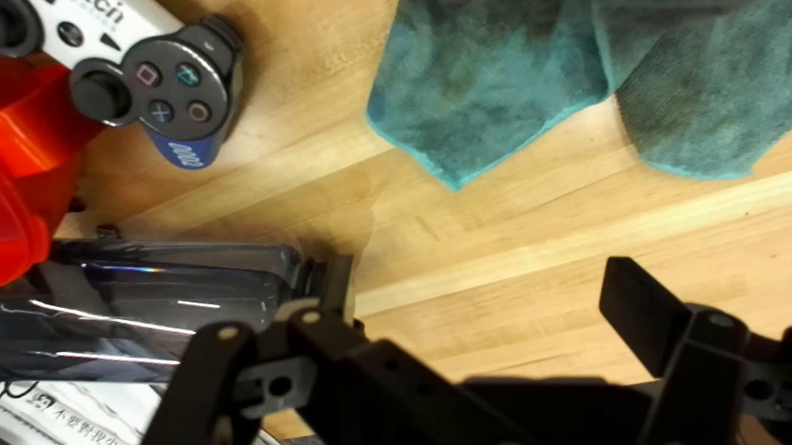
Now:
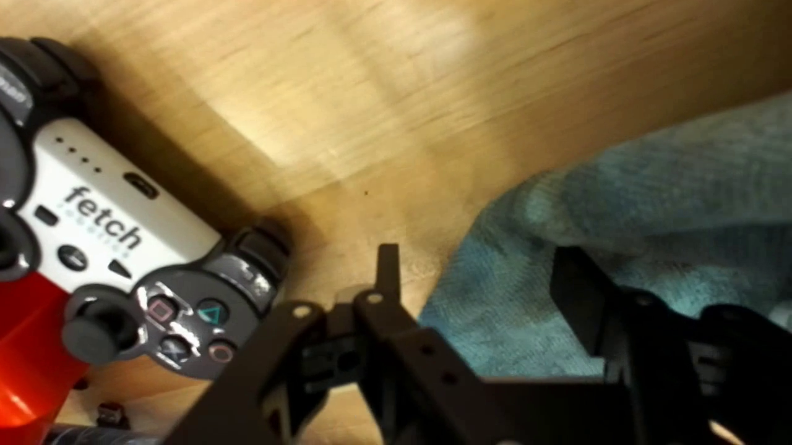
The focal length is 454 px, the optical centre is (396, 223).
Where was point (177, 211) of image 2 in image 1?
[149, 1]
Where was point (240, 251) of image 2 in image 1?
[204, 25]
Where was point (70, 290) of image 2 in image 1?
[71, 66]
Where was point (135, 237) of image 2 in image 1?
[119, 12]
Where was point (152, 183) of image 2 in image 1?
out of view
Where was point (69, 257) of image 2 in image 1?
[67, 34]
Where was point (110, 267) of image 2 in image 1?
[102, 40]
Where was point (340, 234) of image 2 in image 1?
[282, 29]
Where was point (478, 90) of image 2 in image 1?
out of view
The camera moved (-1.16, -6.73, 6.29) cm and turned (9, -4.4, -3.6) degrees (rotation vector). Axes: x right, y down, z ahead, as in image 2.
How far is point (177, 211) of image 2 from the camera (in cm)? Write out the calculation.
Match in image 1: (149, 1)
Lens distortion: small
Corrected for the turn = (149, 1) rotated by (-9, 4.4, 3.6) degrees = (217, 77)
Parallax in y = 77 − 211 = -134 px
Pixels from centre = 77 − 223 = -146 px
Depth = (focal length × move down − pixels from centre × move ahead) ÷ parallax = (454 × (-6.73) − (-146) × 6.29) ÷ (-134) = (-3055.42 − (-918.34)) ÷ (-134) = -2137.08 ÷ (-134) = 15.9 cm
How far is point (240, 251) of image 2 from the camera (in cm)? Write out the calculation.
Match in image 1: (204, 25)
Lens distortion: small
Corrected for the turn = (204, 25) rotated by (-9, 4.4, 3.6) degrees = (262, 100)
Parallax in y = 100 − 251 = -151 px
Pixels from centre = 100 − 223 = -123 px
Depth = (focal length × move down − pixels from centre × move ahead) ÷ parallax = (454 × (-6.73) − (-123) × 6.29) ÷ (-151) = (-3055.42 − (-773.67)) ÷ (-151) = -2281.75 ÷ (-151) = 15.1 cm
